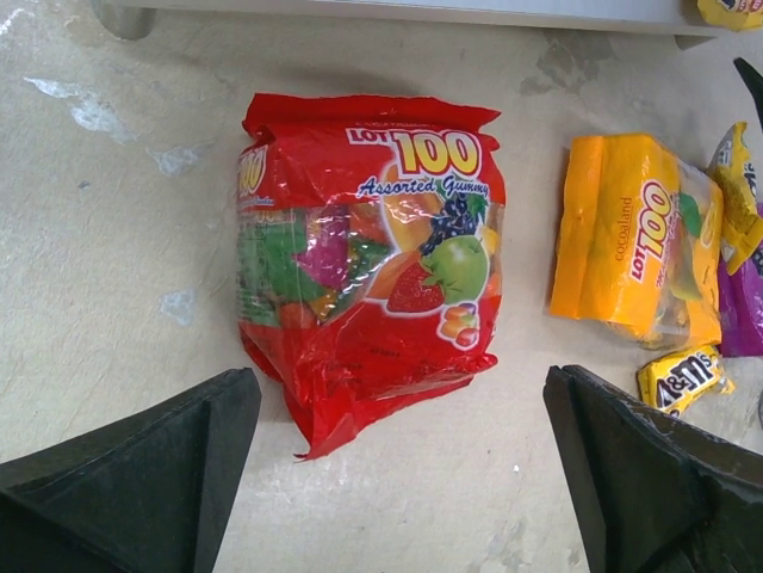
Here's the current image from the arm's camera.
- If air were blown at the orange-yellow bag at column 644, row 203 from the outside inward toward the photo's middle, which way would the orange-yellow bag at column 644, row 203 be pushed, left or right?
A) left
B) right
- A
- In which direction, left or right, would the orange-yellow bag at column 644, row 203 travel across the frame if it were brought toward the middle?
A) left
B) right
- A
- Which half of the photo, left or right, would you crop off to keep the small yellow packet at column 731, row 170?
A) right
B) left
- B
